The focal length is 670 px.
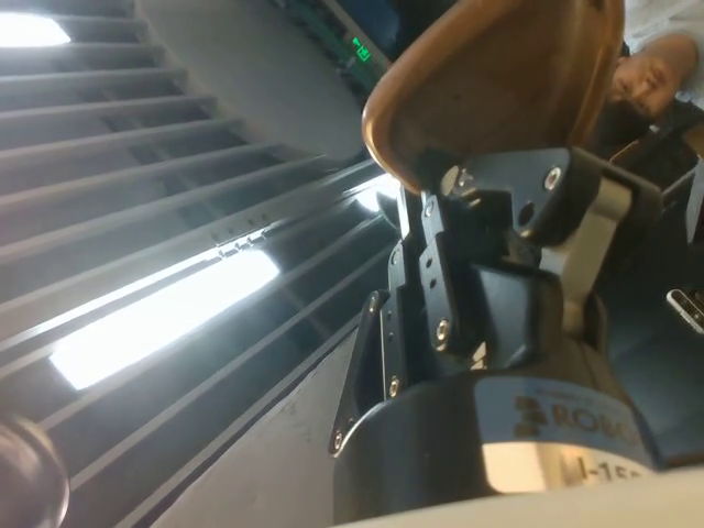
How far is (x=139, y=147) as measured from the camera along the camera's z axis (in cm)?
296.4

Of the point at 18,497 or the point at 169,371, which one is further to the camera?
the point at 169,371

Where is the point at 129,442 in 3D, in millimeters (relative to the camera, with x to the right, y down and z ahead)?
(-668, 495, 1997)

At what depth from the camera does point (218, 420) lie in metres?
2.308

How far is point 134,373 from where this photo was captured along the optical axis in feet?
6.750

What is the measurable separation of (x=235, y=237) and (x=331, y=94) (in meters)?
1.969

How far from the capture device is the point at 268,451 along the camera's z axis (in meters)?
2.313

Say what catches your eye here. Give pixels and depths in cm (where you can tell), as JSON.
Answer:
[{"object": "person", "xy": [660, 66], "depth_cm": 165.2}, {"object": "cup", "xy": [495, 83]}]

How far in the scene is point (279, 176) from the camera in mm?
3461

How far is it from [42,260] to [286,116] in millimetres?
1904

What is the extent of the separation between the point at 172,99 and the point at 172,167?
53.3cm

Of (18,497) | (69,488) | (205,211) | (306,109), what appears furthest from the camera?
(306,109)

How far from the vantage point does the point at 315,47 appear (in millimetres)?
4709

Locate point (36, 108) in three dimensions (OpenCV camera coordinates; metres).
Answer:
(-1.229, -0.648, 2.612)

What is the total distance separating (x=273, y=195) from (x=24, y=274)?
1416 mm

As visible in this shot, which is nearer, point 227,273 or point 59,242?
point 59,242

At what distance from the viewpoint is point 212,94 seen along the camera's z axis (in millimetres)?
3432

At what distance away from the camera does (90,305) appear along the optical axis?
207.5 cm
